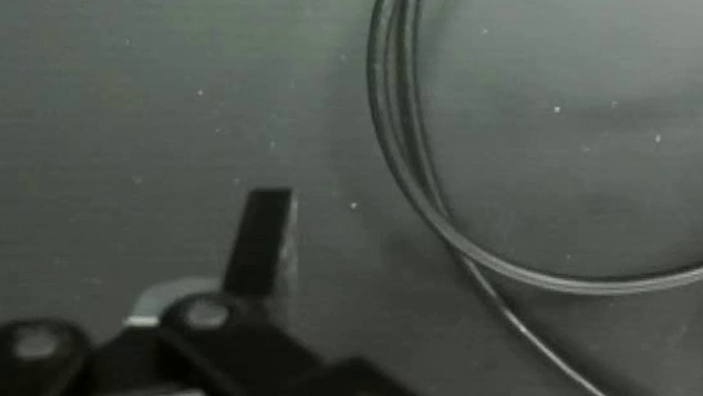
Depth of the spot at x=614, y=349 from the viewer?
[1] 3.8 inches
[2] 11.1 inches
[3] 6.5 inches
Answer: 2
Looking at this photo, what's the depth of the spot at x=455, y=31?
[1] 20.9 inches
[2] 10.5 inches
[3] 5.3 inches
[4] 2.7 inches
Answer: 2
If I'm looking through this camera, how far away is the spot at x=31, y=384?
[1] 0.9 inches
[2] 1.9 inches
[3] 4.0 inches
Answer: 3
